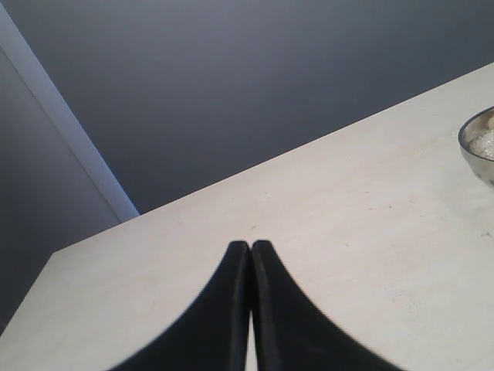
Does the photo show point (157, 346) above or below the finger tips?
below
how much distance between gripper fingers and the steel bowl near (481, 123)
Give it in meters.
0.419
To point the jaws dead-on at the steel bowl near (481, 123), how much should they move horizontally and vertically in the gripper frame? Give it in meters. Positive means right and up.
[0.265, -0.033]
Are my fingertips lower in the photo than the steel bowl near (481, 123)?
yes
